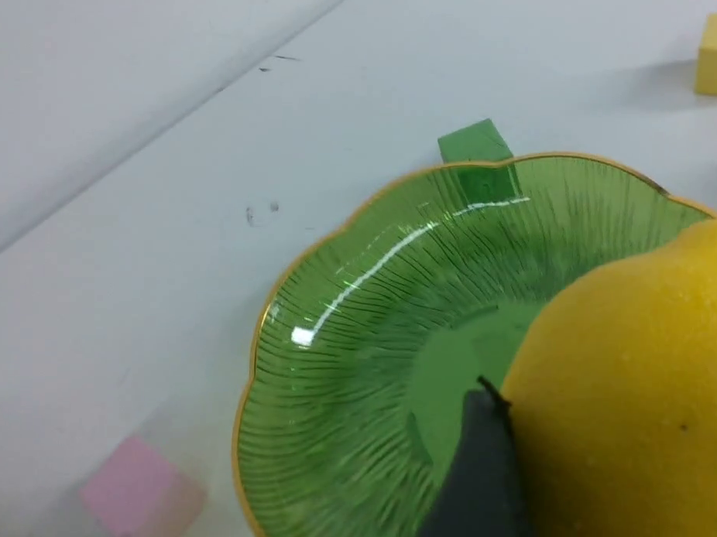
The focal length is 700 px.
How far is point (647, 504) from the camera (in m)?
0.091
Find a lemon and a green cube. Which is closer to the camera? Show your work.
Lemon: pixel (695, 367), depth: about 9.3 cm
Green cube: pixel (475, 141), depth: about 40.0 cm
Comparison: 9.3 < 40.0
Closer: lemon
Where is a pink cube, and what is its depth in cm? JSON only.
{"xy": [142, 494], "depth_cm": 31.3}
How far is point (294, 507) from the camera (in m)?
0.296
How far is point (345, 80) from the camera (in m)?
0.522
